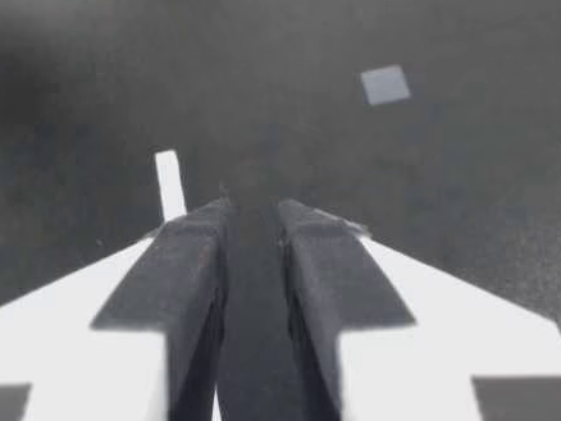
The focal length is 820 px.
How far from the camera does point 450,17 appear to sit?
380 mm

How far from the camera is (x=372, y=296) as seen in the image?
0.256 feet

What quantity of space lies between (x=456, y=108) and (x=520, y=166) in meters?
0.04

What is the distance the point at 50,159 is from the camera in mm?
361

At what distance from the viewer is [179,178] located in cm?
35.2

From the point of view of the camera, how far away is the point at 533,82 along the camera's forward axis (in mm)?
362

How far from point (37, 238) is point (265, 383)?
11.5cm

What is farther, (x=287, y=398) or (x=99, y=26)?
(x=99, y=26)

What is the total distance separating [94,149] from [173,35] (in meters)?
0.07

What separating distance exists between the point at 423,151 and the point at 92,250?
14.6 cm

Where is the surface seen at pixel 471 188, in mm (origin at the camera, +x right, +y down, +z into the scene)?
(80, -9, 342)

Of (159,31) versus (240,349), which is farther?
(159,31)

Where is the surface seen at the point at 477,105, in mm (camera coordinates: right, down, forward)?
(86, -46, 359)

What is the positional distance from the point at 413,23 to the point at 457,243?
11.2cm

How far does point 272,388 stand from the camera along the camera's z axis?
0.31 metres

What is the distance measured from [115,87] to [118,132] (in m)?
0.03

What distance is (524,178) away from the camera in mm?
342

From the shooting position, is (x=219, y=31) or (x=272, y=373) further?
(x=219, y=31)

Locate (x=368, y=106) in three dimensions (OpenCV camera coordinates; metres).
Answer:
(0.039, -0.046, 0.362)

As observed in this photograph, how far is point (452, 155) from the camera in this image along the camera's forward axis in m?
0.35

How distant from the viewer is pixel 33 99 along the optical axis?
37.5cm
